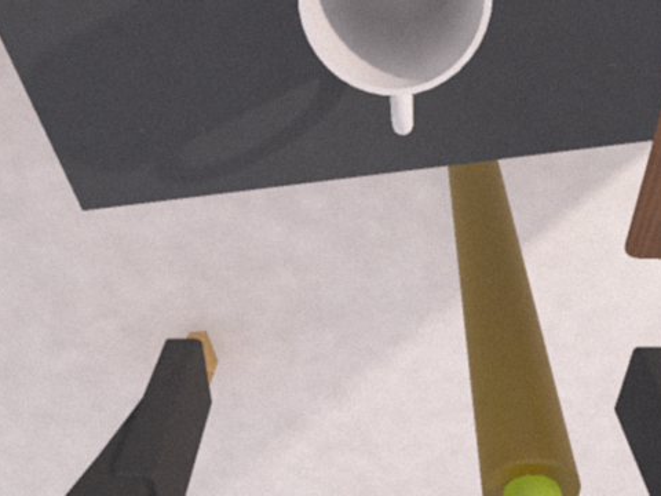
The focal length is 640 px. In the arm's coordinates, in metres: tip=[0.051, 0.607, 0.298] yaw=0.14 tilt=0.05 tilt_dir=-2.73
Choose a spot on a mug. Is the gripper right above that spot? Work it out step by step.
Mug: at (395, 43)
Where the gripper would land: (412, 5)
Gap right in the picture ≈ -0.009 m
Gap up in the picture ≈ -0.011 m
Picture right, in the arm's axes = (cos(yaw), sin(yaw)) = (cos(0.14), sin(0.14)) = (0.990, 0.140)
Picture up, in the arm's axes = (-sin(yaw), cos(yaw)) = (-0.140, 0.990)
Move = gap right · picture right + gap up · picture up = -0.009 · (0.990, 0.140) + (-0.011) · (-0.140, 0.990) = (-0.007, -0.012) m
Target = tip + move = (0.051, 0.607) + (-0.007, -0.012) = (0.044, 0.595) m
Distance to move = √((-0.007)² + (-0.012)²) = 0.014 m
Lined up (within 0.02 m)? 0.014 < 0.02, so yes
